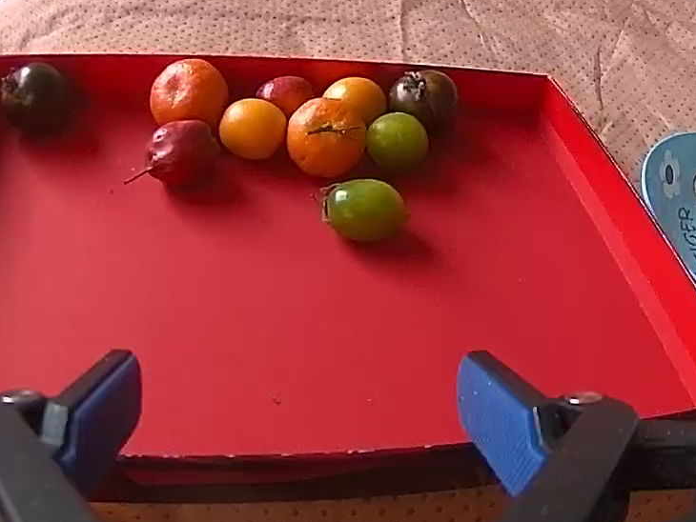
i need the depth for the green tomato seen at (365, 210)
31.0 centimetres

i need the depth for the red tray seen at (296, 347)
27.3 centimetres

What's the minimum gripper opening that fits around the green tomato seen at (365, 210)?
3.8 centimetres

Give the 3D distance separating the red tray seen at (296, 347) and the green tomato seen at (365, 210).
7.2 centimetres

